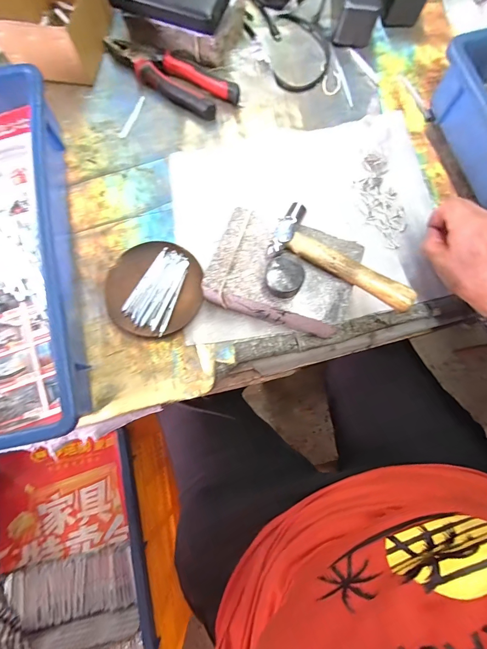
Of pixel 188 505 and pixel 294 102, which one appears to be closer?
pixel 188 505

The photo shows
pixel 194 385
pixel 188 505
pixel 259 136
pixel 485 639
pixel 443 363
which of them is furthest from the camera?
pixel 443 363

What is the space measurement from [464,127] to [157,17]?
427 millimetres

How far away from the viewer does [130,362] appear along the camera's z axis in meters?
0.366

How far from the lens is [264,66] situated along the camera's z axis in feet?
1.500

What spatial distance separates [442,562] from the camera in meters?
0.202

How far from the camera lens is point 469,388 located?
89.6cm

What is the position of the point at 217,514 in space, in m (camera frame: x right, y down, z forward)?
(-0.032, 0.241, 0.396)

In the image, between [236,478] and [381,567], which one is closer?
[381,567]

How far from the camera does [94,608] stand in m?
0.535

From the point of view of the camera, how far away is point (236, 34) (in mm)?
458

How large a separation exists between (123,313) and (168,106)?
306mm

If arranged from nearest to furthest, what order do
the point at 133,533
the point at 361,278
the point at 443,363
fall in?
the point at 361,278 < the point at 133,533 < the point at 443,363

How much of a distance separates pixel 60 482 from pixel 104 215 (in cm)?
49.4

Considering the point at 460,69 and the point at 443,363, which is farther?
the point at 443,363

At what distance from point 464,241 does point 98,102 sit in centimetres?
50.7

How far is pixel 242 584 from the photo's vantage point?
330mm

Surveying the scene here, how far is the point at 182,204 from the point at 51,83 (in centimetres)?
27.8

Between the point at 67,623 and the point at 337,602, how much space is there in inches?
22.54

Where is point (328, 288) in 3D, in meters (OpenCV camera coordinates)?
(0.086, -0.037, 0.318)

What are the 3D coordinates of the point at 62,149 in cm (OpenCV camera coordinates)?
(-23.4, -22.6, 40.3)

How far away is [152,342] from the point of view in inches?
14.57

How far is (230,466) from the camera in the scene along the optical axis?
1.362 feet
